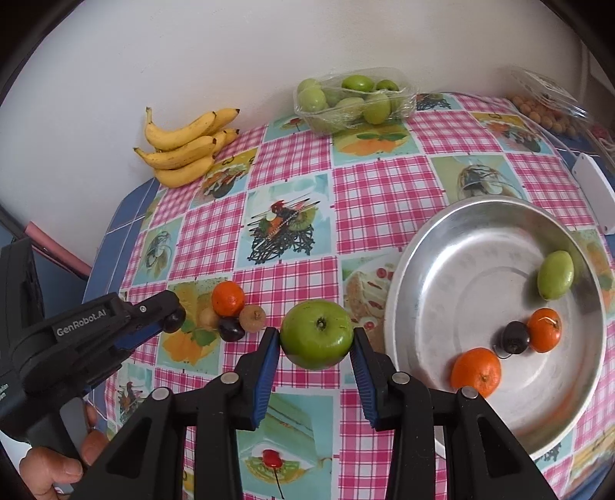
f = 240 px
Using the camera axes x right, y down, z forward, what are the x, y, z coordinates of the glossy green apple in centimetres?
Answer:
(0.2, 2.7, 9.7)
